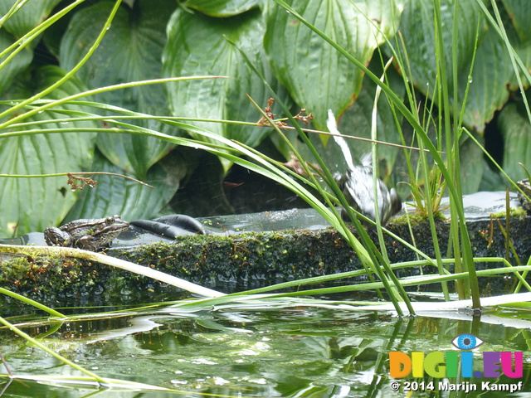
Is the broad veined leaf seen at x=218, y=60's width bigger than 7 centimetres? (yes/no) Answer: yes
need distance the black and white bird seen at x=362, y=183 to the broad veined leaf seen at x=218, y=60 Answer: around 49.0 centimetres
From the camera's point of view, is the broad veined leaf seen at x=218, y=60 or the green frog seen at x=86, y=233 farther away? Answer: the broad veined leaf
Report the longest visible dimension of the green frog seen at x=86, y=233. Answer: around 8.0 centimetres
